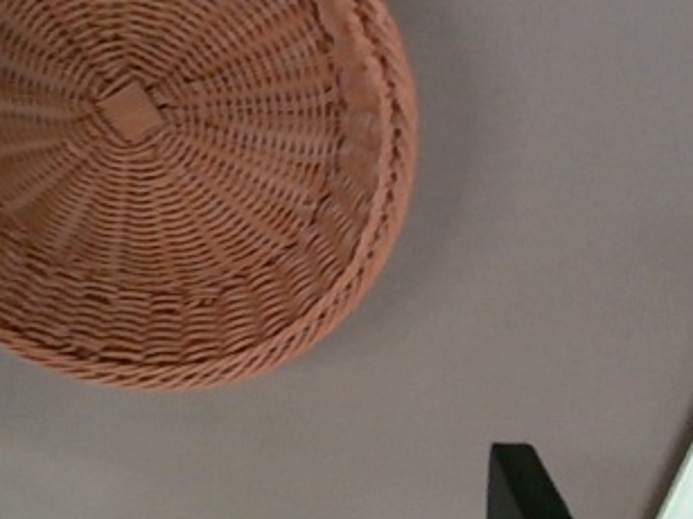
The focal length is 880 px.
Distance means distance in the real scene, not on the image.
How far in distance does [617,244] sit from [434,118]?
0.119 m

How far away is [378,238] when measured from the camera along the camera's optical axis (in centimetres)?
41.9

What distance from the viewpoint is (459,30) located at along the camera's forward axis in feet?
1.394

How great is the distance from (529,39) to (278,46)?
0.122 metres

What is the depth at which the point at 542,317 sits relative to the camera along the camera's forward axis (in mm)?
496

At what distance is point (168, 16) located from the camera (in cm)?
41.3

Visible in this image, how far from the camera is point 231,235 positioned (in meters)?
0.473

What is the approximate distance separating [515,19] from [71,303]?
28.5cm

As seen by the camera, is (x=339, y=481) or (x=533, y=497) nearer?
(x=533, y=497)

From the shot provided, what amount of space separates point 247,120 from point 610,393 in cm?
26.0

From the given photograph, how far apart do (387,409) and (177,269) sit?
0.153 m

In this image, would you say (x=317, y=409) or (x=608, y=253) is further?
(x=317, y=409)

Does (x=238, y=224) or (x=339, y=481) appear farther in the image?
(x=339, y=481)

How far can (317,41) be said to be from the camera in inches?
16.53

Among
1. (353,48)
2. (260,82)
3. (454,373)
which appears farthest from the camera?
(454,373)

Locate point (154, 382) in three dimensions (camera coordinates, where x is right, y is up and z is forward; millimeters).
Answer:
(-104, -66, 477)

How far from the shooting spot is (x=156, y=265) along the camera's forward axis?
0.489 meters

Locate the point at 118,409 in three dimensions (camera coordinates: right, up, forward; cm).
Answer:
(-14.5, -9.4, 56.0)

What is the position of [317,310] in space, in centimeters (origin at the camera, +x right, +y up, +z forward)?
(-1.5, -2.4, 44.0)

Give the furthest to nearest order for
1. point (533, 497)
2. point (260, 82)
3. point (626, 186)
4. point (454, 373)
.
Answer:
point (454, 373) > point (626, 186) > point (260, 82) > point (533, 497)

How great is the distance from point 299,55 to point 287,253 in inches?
4.38

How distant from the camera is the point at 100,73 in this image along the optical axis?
0.433 metres

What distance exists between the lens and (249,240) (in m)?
0.474
